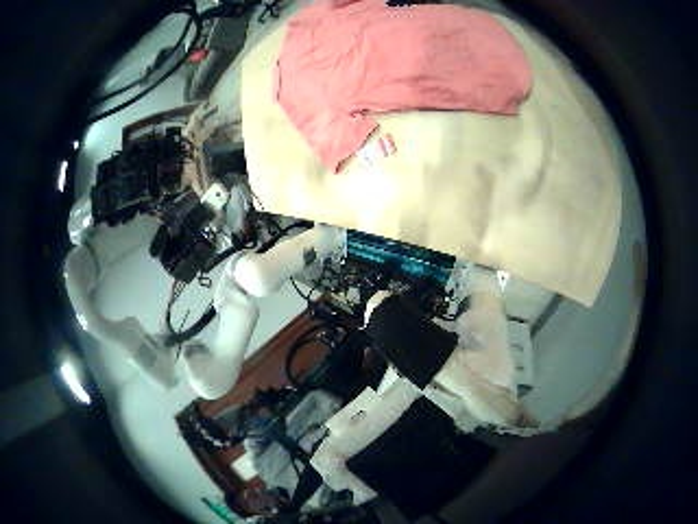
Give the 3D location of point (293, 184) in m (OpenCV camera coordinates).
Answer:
(-0.160, -0.235, 0.491)

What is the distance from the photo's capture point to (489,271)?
0.860 feet

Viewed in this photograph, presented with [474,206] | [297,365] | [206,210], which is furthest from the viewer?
[297,365]

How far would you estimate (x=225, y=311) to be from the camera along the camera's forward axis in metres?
0.318

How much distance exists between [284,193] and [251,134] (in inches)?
12.07

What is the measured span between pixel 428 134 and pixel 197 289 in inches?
77.10

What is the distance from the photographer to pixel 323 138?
352mm

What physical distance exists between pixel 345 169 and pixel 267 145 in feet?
1.151

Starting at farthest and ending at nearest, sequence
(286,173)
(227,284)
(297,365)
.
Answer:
(297,365), (286,173), (227,284)

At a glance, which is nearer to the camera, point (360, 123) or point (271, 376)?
point (360, 123)

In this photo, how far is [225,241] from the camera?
137.7cm

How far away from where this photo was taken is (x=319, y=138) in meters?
0.359

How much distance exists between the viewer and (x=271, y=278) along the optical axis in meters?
0.347

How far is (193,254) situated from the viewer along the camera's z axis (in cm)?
16.1

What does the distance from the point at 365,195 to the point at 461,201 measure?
0.207 m

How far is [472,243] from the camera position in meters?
0.272

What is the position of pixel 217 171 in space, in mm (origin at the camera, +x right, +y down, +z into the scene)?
(-1480, -1010, 1479)

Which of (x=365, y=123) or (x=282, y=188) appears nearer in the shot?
(x=365, y=123)

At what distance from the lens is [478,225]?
251mm

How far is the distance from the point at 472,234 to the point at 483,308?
144 mm

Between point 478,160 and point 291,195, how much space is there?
0.520 meters

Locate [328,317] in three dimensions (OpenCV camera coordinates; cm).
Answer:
(-3.0, 12.0, 31.6)

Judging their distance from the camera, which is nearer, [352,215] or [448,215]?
[448,215]
